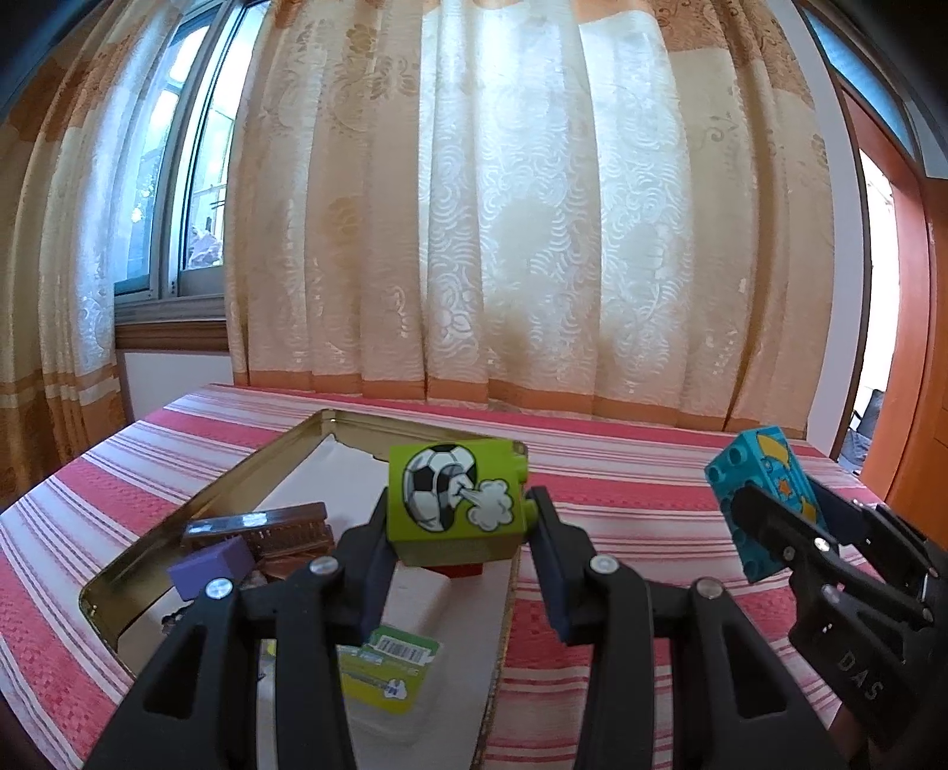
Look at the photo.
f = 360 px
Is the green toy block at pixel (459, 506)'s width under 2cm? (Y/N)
N.
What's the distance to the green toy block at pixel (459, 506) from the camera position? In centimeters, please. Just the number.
9.8
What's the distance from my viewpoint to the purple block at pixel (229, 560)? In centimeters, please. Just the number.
14.1
